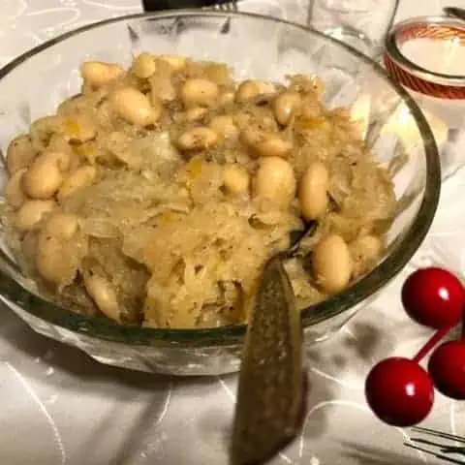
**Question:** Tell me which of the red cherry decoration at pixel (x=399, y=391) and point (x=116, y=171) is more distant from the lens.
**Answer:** point (x=116, y=171)

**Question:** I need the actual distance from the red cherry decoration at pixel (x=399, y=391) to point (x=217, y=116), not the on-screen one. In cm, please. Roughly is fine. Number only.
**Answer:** 13

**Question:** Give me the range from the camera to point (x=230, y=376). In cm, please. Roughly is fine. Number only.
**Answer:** 46

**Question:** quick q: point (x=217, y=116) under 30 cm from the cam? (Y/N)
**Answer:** N

